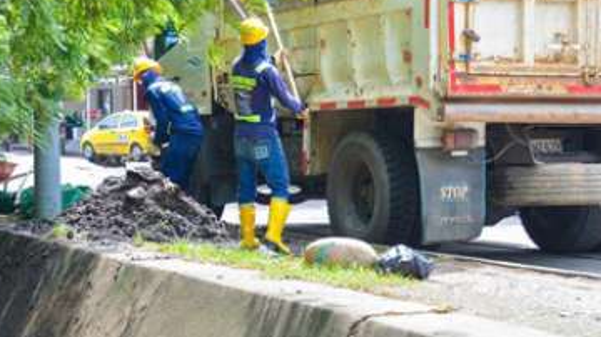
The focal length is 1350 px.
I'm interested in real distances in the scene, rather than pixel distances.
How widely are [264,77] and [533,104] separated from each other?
251 centimetres

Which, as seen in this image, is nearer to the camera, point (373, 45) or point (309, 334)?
point (309, 334)

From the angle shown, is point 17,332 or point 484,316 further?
point 17,332

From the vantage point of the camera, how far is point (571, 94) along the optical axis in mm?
11511

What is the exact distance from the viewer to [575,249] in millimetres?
12572

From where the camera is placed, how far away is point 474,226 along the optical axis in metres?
11.3

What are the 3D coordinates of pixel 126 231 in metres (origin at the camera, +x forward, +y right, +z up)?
(10.26, -1.33, -0.48)

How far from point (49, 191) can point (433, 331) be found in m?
6.47

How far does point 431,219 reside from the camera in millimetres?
11213

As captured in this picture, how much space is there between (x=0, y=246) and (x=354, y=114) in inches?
156

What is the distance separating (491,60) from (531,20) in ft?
1.62

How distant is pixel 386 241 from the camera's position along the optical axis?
11.8 meters

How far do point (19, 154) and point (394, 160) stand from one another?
32890 millimetres

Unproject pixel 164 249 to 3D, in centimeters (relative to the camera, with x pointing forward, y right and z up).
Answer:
(884, -90, -53)

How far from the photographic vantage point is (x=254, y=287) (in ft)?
22.0

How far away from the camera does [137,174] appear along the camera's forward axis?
36.8ft

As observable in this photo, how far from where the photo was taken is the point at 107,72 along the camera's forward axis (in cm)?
1090

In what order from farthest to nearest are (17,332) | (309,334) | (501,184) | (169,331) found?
1. (501,184)
2. (17,332)
3. (169,331)
4. (309,334)

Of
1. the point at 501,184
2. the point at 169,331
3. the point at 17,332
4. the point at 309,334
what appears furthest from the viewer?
the point at 501,184

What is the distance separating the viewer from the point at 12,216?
39.9ft

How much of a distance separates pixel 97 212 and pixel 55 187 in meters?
0.81

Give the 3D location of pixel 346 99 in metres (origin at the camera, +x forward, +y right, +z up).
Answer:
(12.39, 0.42, 0.63)

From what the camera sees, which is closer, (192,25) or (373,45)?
(192,25)
